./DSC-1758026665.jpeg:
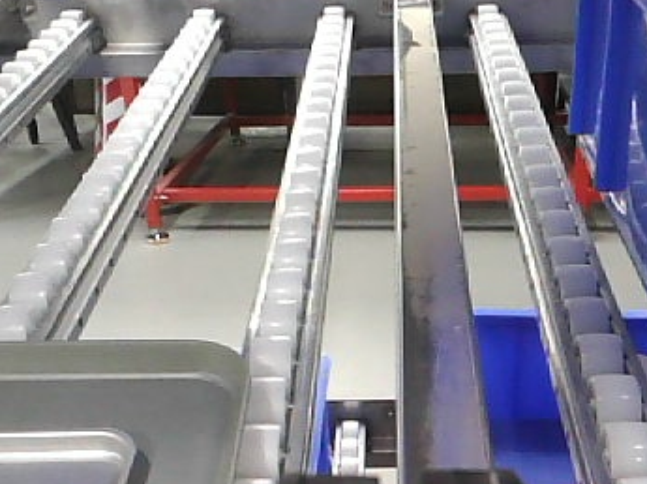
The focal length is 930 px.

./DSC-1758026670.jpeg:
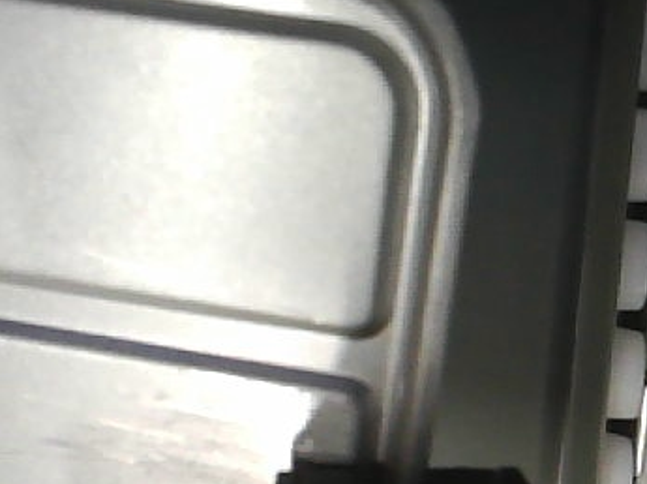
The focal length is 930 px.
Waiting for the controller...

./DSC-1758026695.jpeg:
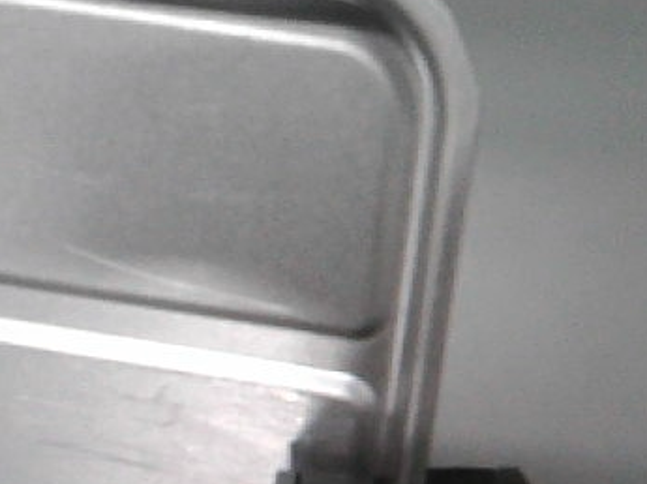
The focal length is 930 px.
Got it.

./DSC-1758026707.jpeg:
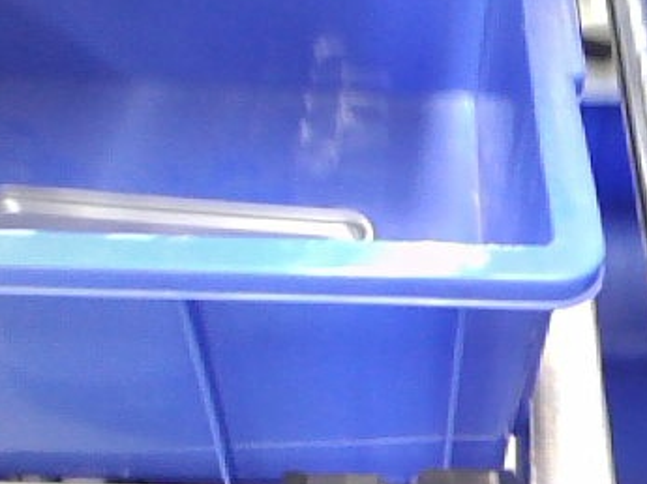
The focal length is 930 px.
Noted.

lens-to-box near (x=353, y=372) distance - 36.8 cm.
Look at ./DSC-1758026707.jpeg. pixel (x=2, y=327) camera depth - 35.7 cm.
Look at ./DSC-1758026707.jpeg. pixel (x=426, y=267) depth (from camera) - 31.2 cm.
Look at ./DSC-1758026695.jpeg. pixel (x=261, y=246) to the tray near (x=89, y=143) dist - 2.6 cm.
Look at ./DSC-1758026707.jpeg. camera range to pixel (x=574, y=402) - 43.6 cm.
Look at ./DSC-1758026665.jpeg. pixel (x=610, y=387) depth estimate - 43.9 cm.
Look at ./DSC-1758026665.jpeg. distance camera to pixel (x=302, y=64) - 119.4 cm.
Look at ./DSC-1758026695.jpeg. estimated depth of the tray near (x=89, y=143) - 12.3 cm.
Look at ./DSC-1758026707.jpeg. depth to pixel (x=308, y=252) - 31.9 cm.
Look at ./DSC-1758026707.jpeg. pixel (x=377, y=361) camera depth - 36.1 cm.
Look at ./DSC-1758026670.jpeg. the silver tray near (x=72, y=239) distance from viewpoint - 13.2 cm.
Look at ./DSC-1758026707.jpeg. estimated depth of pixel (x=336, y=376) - 37.1 cm.
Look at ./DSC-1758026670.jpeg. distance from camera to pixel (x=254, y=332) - 12.6 cm.
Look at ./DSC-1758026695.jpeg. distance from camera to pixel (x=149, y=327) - 12.6 cm.
